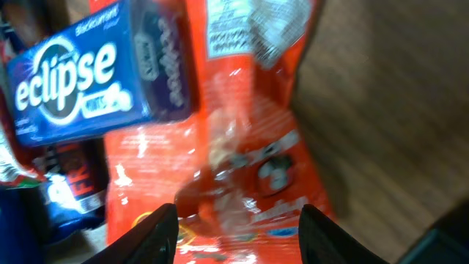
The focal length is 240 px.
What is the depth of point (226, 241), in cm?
10.2
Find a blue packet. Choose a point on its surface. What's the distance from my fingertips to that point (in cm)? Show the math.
Where the fingertips would meet: at (234, 216), depth ≈ 9.5 cm
Blue packet: at (98, 81), depth ≈ 7.7 cm
Ahead = object depth − fingertip depth = 7.7 − 9.5 = -1.8 cm
Right of the fingertips ≈ -4.4 cm
Down from the fingertips ≈ -5.0 cm
Total distance = √(ahead² + right² + down²) = √((-1.8)² + (-4.4)² + (-5.0)²) = 6.9 cm
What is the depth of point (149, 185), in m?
0.10
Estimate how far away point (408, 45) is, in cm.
11.5
